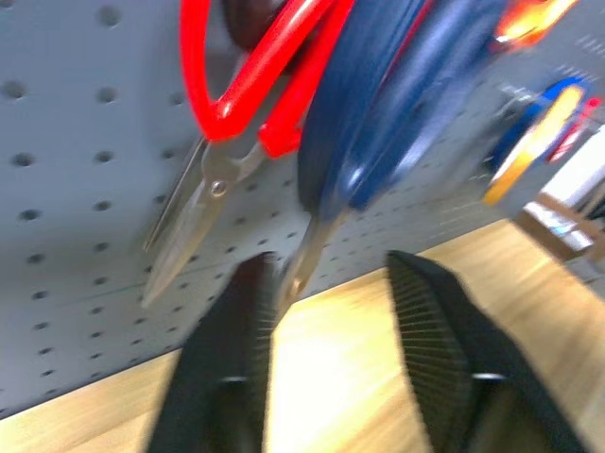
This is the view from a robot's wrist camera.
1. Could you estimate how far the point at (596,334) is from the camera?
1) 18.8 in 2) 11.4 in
1
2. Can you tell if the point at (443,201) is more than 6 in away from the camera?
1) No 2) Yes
2
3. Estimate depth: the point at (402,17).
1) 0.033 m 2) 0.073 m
2
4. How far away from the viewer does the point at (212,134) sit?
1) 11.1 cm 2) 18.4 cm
1
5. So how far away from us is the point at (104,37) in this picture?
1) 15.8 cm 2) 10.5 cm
2
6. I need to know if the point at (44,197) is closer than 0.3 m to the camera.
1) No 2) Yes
2
